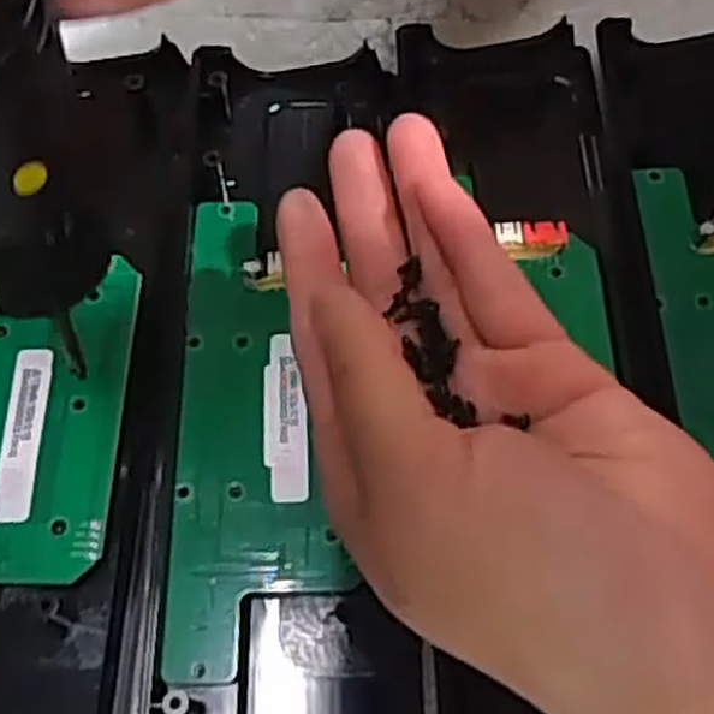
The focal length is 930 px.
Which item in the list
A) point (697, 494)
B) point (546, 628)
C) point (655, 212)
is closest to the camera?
point (546, 628)

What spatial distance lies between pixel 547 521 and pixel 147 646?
4.89 inches

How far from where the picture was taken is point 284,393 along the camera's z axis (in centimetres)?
26.8

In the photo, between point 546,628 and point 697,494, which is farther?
point 697,494

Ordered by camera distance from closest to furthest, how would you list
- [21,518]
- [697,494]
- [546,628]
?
[546,628], [697,494], [21,518]

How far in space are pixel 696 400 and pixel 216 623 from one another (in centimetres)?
14.7

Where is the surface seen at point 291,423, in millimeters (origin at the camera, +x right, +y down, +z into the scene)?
(-18, 18, 265)

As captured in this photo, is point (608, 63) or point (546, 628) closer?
point (546, 628)

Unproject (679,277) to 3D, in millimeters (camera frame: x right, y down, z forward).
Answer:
(99, -25, 285)

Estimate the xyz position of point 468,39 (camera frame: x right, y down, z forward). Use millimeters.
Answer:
(40, -114, 327)

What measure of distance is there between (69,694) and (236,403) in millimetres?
85

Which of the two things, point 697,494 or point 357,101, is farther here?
point 357,101

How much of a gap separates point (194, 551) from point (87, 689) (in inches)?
1.68

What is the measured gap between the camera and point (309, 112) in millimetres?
316

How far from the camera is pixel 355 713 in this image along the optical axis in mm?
246

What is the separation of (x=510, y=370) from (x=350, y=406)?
0.143 ft

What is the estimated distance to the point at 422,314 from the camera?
22.4cm

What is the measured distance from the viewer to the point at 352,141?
0.24 metres

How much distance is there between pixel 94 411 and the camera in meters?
0.27

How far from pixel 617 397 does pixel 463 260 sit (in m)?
0.05

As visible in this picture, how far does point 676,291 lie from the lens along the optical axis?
0.927 feet

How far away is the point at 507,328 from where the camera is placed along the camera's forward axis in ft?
0.70

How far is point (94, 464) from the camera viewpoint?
0.857 feet
